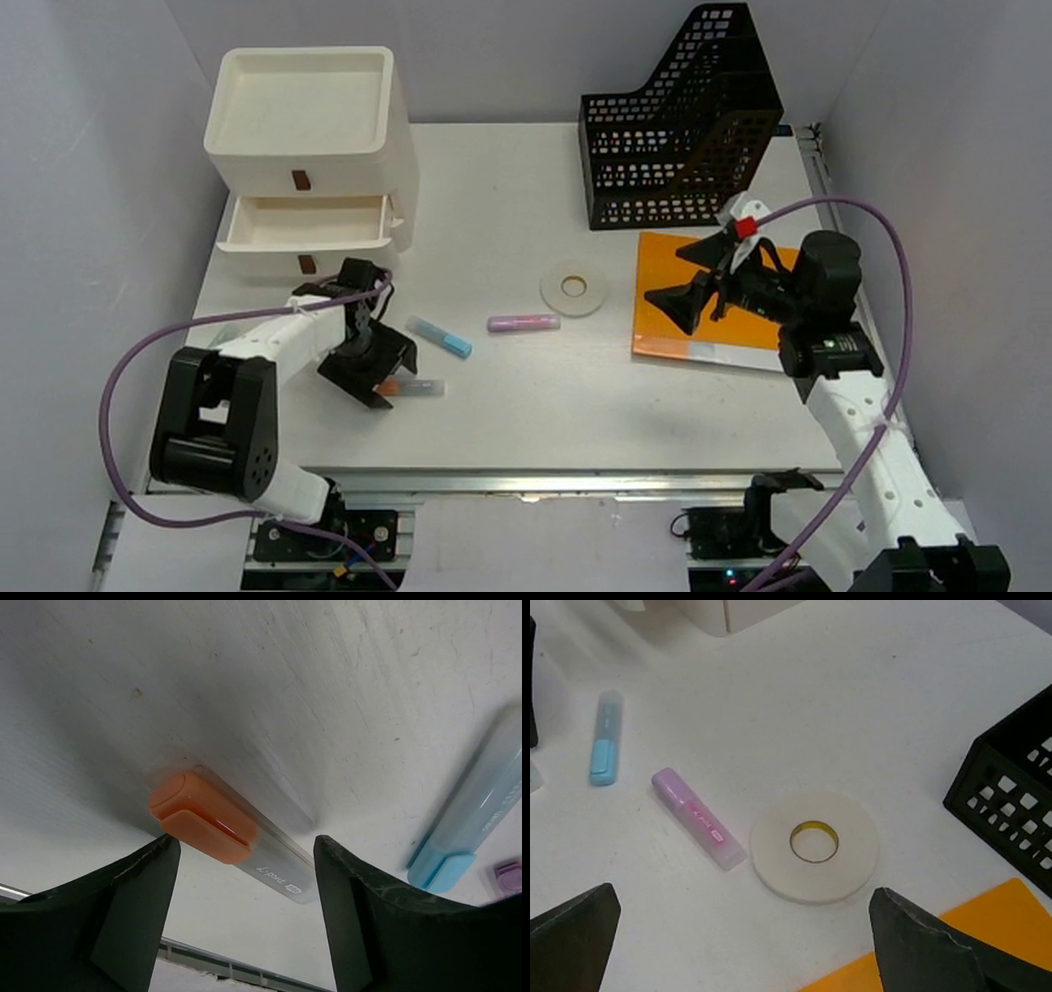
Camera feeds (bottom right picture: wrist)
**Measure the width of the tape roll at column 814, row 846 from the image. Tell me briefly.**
For the tape roll at column 814, row 846, the width is 10.8 cm.

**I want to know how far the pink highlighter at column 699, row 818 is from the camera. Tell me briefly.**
Looking through the camera, the pink highlighter at column 699, row 818 is about 41.6 cm away.

